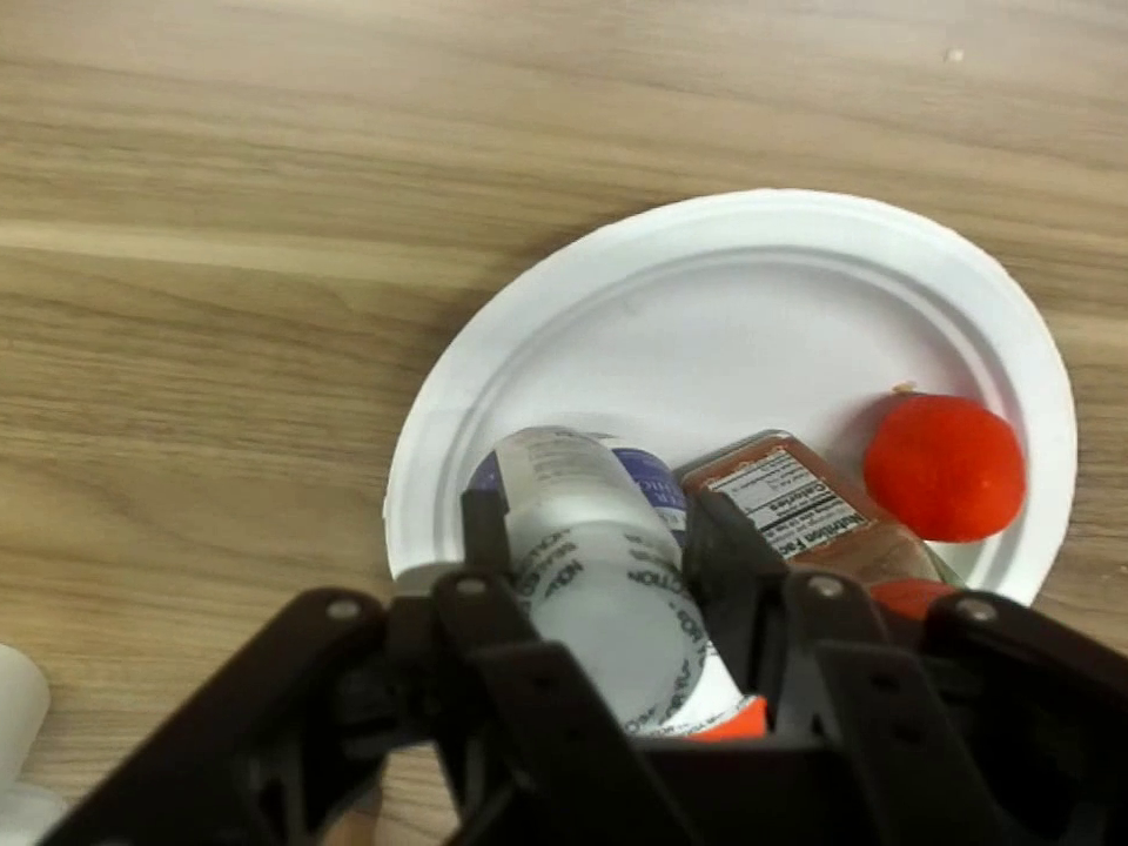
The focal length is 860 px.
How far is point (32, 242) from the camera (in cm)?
27.3
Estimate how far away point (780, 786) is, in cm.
9.0
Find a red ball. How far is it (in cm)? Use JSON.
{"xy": [944, 468], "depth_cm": 25.0}
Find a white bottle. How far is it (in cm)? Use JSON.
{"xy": [608, 616], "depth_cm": 15.5}
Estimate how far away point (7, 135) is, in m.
0.261
